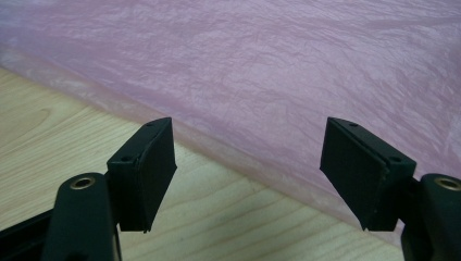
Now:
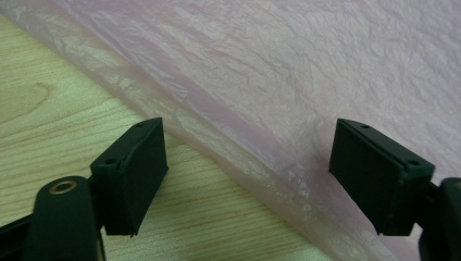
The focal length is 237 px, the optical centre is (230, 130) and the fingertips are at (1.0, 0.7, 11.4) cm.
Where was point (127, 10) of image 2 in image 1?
[87, 56]
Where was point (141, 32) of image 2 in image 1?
[96, 64]
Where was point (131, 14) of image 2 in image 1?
[89, 58]
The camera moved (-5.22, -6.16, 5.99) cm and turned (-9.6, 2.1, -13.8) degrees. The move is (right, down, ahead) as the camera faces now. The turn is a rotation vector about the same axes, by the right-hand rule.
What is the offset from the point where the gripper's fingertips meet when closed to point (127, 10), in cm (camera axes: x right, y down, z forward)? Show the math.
Same point in image 1: (87, 56)
Lens distortion: small
Corrected for the turn = (87, 56) rotated by (9.6, -2.1, 13.8) degrees = (92, -30)
Disparity in y = -30 − 10 = -40 px
Pixels from centre = -30 − 130 = -160 px
Depth = (focal length × move down − pixels from centre × move ahead) / disparity = (237 × (-6.16) − (-160) × 5.99) / (-40) = (-1459.92 − (-958.4)) / (-40) = -501.52 / (-40) = 12.5 cm
Right of the camera = (x − centre x) × depth / focal length = (127 − 230) × 12.5 / 237 = -5.4 cm
Down from the camera = (y − centre y) × depth / focal length = (10 − 130) × 12.5 / 237 = -6.3 cm
Offset = (right, down, depth) − fingertips = (-5.4, -6.3, 12.5) − (1.0, 0.7, 11.4) = (-6.4, -7.0, 1.1) cm
If I closed now, would that point be between the fingertips? no
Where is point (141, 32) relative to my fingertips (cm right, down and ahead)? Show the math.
Same point in image 1: (96, 64)
Lens distortion: small
Corrected for the turn = (96, 64) rotated by (9.6, -2.1, 13.8) degrees = (100, -18)
Disparity in y = -18 − 32 = -50 px
Pixels from centre = -18 − 130 = -148 px
Depth = (focal length × move down − pixels from centre × move ahead) / disparity = (237 × (-6.16) − (-148) × 5.99) / (-50) = (-1459.92 − (-886.52)) / (-50) = -573.4 / (-50) = 11.5 cm
Right of the camera = (x − centre x) × depth / focal length = (141 − 230) × 11.5 / 237 = -4.3 cm
Down from the camera = (y − centre y) × depth / focal length = (32 − 130) × 11.5 / 237 = -4.8 cm
Offset = (right, down, depth) − fingertips = (-4.3, -4.8, 11.5) − (1.0, 0.7, 11.4) = (-5.3, -5.5, 0.1) cm
If I closed now, would that point be between the fingertips? no
